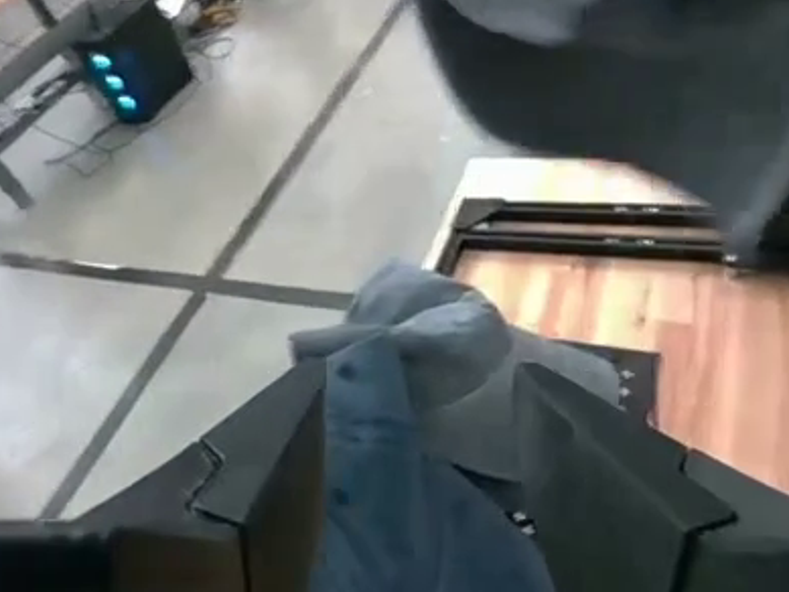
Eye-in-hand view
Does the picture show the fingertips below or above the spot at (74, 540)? above
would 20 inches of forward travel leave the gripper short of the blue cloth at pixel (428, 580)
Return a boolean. false
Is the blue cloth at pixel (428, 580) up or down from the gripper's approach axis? down
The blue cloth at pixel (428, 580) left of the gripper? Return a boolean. false
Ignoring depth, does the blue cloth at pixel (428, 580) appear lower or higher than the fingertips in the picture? lower
